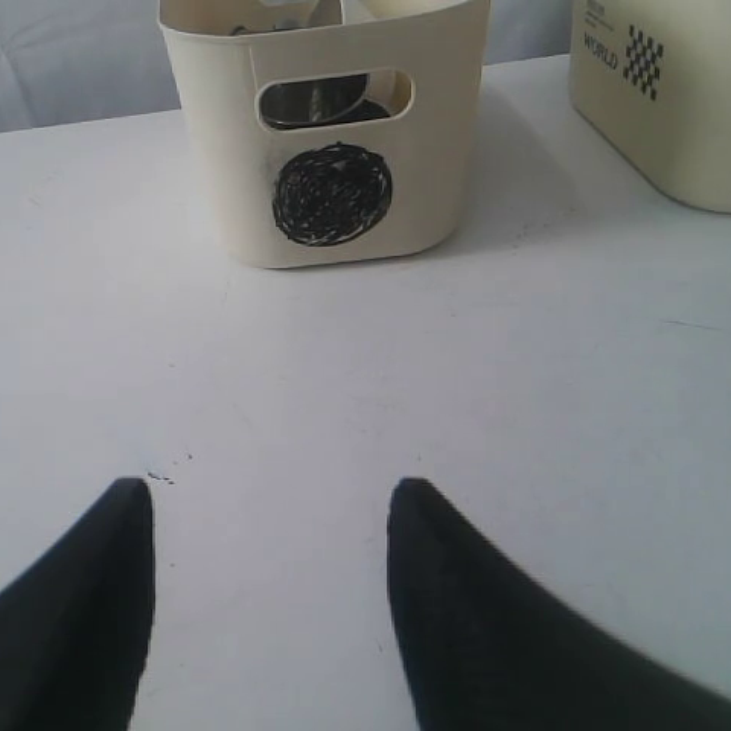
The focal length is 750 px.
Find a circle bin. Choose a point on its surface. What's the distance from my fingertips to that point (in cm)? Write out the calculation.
Where the fingertips would meet: at (271, 531), depth: about 12.0 cm
Circle bin: at (335, 189), depth: about 40.7 cm
Ahead = object depth - fingertip depth = 40.7 - 12.0 = 28.7 cm
Right of the fingertips: about 3.9 cm
Down from the fingertips: about -10.9 cm
Total distance = sqrt(ahead^2 + right^2 + down^2) = sqrt(28.7^2 + 3.9^2 + (-10.9)^2) = 30.9 cm
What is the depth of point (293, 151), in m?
0.390
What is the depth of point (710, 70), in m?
0.404
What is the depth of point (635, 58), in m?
0.470
